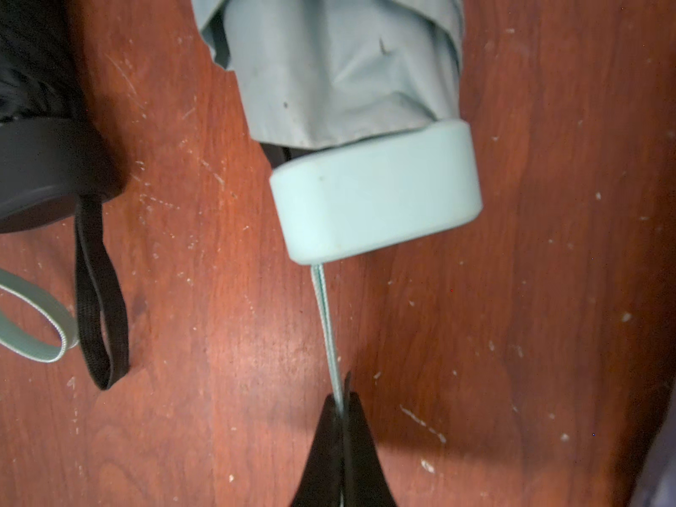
Which is more close to camera, the mint umbrella at (373, 193) or point (524, 311)?
=> mint umbrella at (373, 193)
Checking: how far is point (418, 112) from my camera right now, in centimeters? Number only.
=> 5.7
Point (190, 412) — depth, in centimeters? Number only.
=> 12.2
For this image, determine the depth of point (584, 51). (Unit: centimeters) Number only.
=> 8.1
From the camera, how far is point (81, 423), in centimeters? Number only.
=> 13.5
Work out how far the mint umbrella at (373, 193) is from point (15, 464). (Unit: centimeters) Number only.
=> 21.7
